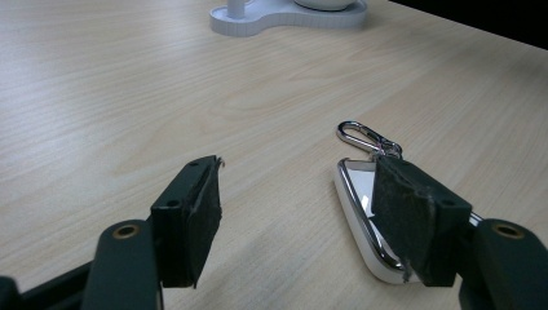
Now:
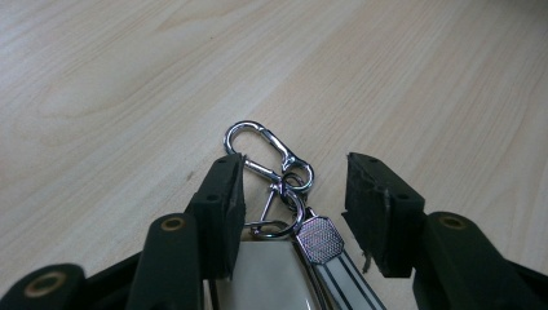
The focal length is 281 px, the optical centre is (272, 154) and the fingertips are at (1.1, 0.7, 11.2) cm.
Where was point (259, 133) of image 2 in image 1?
[359, 129]
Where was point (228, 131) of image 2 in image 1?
[339, 124]
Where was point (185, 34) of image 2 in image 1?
[305, 83]
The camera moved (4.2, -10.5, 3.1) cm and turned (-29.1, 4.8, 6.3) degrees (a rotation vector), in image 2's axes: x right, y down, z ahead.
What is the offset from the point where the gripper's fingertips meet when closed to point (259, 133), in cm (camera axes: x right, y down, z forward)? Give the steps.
Match in image 1: (359, 129)
Lens distortion: small
With the camera's turn undone = (359, 129) rotated by (29.1, -4.8, -6.3) degrees = (336, -45)
Parallax in y = -45 − 133 = -178 px
Pixels from centre = -45 − 154 = -199 px
Depth = (focal length × move down − pixels from centre × move ahead) ÷ parallax = (281 × (-10.5) − (-199) × 3.1) ÷ (-178) = (-2950.5 − (-616.9)) ÷ (-178) = -2333.6 ÷ (-178) = 13.1 cm
Right of the camera = (x − centre x) × depth ÷ focal length = (259 − 272) × 13.1 ÷ 281 = -0.6 cm
Down from the camera = (y − centre y) × depth ÷ focal length = (133 − 154) × 13.1 ÷ 281 = -1.0 cm
From the fingertips = (right, down, depth) − fingertips = (-0.6, -1.0, 13.1) − (1.1, 0.7, 11.2) = (-1.7, -1.7, 1.9) cm
Is that point where the fingertips would close? no
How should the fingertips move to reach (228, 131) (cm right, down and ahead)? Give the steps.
Match in image 1: (339, 124)
Lens distortion: small
With the camera's turn undone = (339, 124) rotated by (29.1, -4.8, -6.3) degrees = (313, -50)
Parallax in y = -50 − 131 = -181 px
Pixels from centre = -50 − 154 = -204 px
Depth = (focal length × move down − pixels from centre × move ahead) ÷ parallax = (281 × (-10.5) − (-204) × 3.1) ÷ (-181) = (-2950.5 − (-632.4)) ÷ (-181) = -2318.1 ÷ (-181) = 12.8 cm
Right of the camera = (x − centre x) × depth ÷ focal length = (228 − 272) × 12.8 ÷ 281 = -2.0 cm
Down from the camera = (y − centre y) × depth ÷ focal length = (131 − 154) × 12.8 ÷ 281 = -1.0 cm
From the fingertips = (right, down, depth) − fingertips = (-2.0, -1.0, 12.8) − (1.1, 0.7, 11.2) = (-3.1, -1.7, 1.6) cm
Is that point where the fingertips would close? no
